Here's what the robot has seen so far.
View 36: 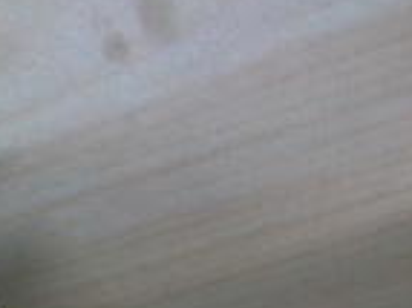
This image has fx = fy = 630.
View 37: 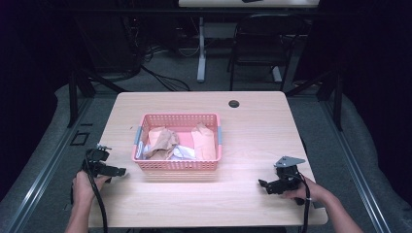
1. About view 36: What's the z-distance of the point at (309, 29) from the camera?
110 mm.
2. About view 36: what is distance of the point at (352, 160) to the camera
106 mm.
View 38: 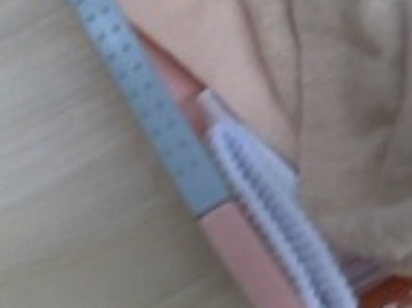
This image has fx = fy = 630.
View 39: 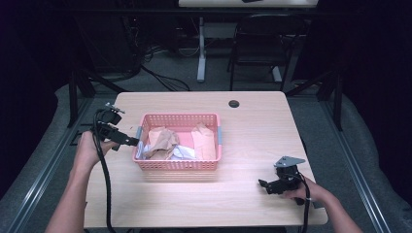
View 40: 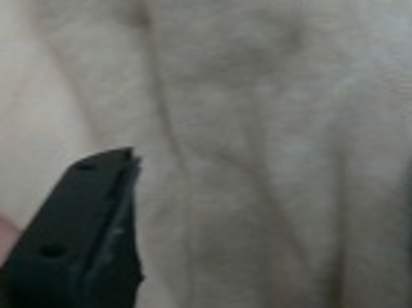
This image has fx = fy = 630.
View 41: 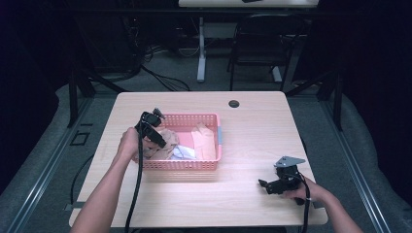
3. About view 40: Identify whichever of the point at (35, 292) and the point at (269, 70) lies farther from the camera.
The point at (269, 70).
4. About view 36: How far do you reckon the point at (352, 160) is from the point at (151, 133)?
35 mm.
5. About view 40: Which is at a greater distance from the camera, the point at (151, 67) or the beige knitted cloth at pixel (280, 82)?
The point at (151, 67).
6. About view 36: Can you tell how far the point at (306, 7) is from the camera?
110 mm.
